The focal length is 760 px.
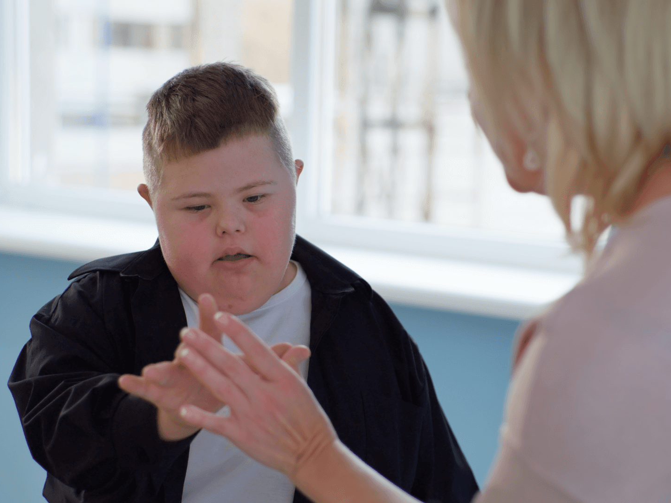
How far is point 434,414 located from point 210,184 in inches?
19.4

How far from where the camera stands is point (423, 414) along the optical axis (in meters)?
1.13

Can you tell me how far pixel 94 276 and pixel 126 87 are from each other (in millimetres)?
1683

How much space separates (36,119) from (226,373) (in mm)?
2318

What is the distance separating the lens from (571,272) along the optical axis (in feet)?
6.63

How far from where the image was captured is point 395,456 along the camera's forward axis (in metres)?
1.10

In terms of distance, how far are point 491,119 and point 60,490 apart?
82cm

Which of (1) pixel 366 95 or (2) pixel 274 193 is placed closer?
(2) pixel 274 193

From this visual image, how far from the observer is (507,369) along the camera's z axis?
1826 mm

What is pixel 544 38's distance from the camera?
0.60 meters

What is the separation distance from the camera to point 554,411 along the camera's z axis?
531 millimetres

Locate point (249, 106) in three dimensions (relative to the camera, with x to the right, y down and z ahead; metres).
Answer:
(-0.12, -0.20, 1.08)

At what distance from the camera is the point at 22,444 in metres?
2.39

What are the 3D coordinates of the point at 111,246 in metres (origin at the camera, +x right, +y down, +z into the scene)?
(-0.63, -0.02, 2.16)

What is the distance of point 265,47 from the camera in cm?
240

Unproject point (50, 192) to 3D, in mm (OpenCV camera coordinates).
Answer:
(-1007, -210, 2726)

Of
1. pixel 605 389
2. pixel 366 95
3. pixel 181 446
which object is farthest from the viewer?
pixel 366 95

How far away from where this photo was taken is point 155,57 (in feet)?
8.41

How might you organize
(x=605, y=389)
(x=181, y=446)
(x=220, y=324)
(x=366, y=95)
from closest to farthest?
(x=605, y=389), (x=220, y=324), (x=181, y=446), (x=366, y=95)

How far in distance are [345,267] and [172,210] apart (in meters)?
0.29

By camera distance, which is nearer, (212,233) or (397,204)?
(212,233)

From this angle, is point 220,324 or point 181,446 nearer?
point 220,324

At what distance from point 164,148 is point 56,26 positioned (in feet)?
6.37
